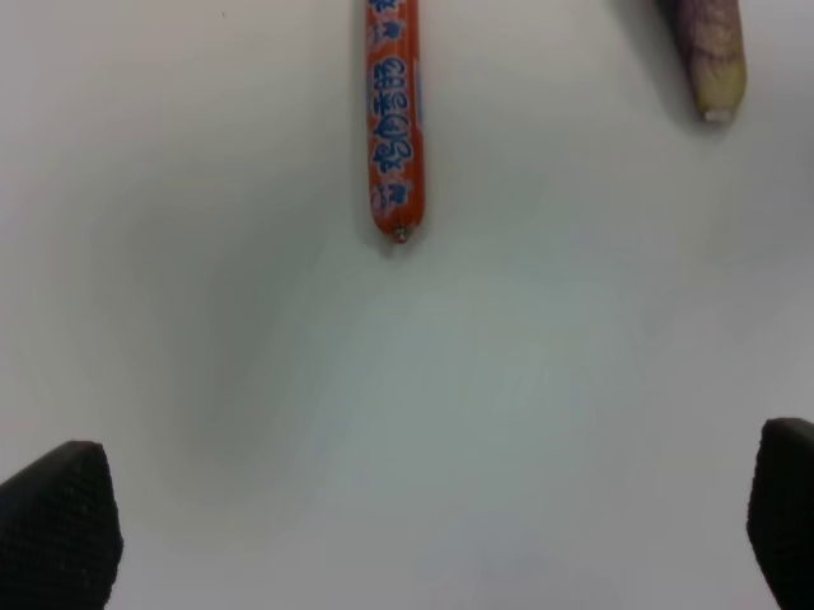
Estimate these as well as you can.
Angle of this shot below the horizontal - 71 degrees
